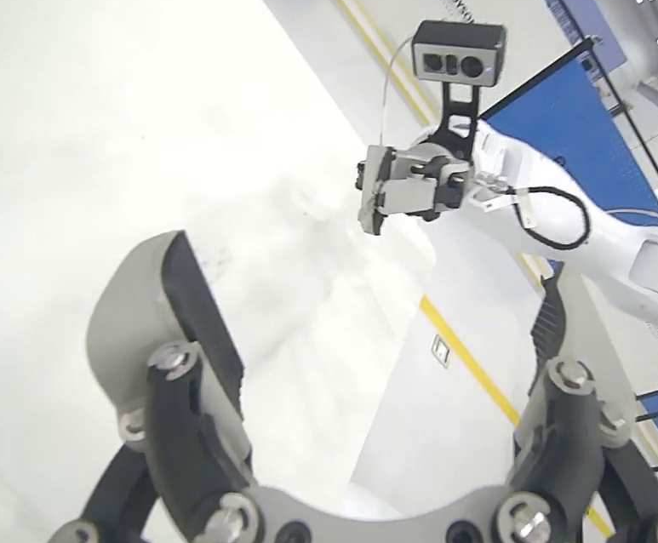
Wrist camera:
> Report the depth value at pixel (473, 313). No need to be exact. Tell me briefly.
That's 2287mm.
> I want to know how far pixel (310, 205) is from the camera. No need to be exact. Tell me briefly.
The depth is 495mm.
> Checking: how far is pixel (141, 260) from my camera right now? No need to be exact. Tell me briefly.
It's 102mm away.
> Tell me the distance from the camera to pixel (41, 374). No need to be exact. Tell me briefly.
That's 255mm.
> Roughly how far is pixel (41, 374) from pixel (310, 205) in the actual scene? No need to be exact. Tell me briefly.
I'd say 312mm.
> what is distance of pixel (458, 296) to the camera
No need to be exact. Tell me briefly.
Close to 2242mm.
> What's the range from the camera to pixel (88, 14)? No need to be exact. Tell me briefly.
It's roughly 380mm from the lens.
